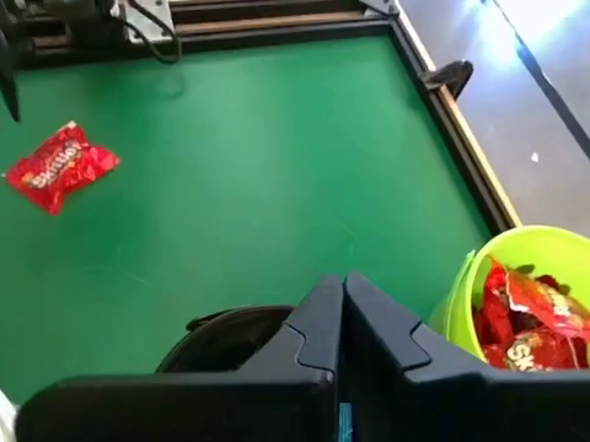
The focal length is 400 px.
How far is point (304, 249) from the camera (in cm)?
39.1
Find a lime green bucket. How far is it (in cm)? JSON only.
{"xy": [566, 257], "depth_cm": 31.4}
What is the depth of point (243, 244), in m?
0.385
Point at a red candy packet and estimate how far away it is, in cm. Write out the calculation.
Location: (69, 163)
Opposite edges: (27, 195), (90, 144)
Size in pixels = sqrt((90 - 27)^2 + (195 - 144)^2) = 81 px
Real size ≈ 7.5 cm
Distance = focal length * real size / size in pixels = 400 * 7.5 / 81 = 37.0 cm
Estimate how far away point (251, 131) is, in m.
0.445
